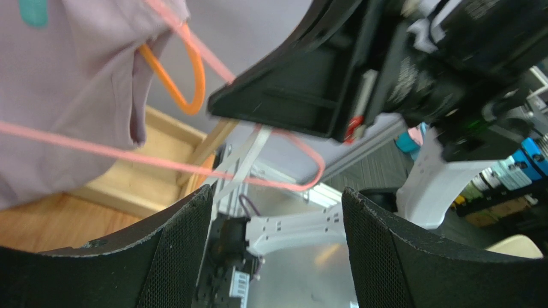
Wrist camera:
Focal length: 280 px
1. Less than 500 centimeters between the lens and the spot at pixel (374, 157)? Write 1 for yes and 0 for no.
1
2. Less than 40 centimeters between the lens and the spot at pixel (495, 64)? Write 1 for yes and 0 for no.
1
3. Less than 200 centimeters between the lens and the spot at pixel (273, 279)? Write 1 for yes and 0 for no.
1
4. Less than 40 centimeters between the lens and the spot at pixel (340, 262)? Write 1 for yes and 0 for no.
0
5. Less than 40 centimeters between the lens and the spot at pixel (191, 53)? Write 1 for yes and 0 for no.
1
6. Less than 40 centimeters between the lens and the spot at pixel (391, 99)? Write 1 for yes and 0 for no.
1
